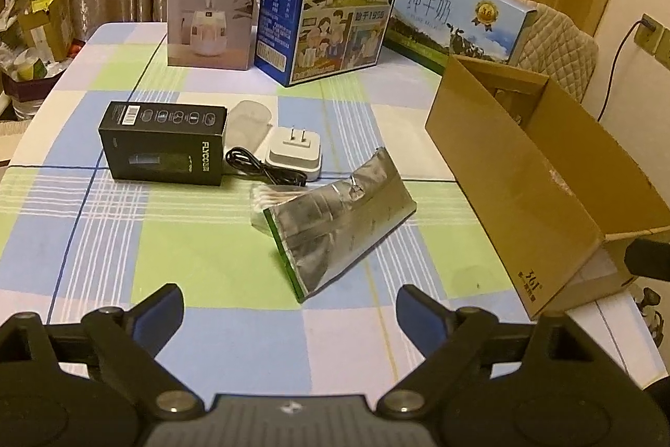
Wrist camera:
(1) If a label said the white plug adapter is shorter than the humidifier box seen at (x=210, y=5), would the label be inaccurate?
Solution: No.
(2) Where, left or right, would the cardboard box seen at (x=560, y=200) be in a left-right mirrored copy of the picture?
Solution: Left.
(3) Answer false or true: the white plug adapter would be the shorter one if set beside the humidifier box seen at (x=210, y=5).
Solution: True.
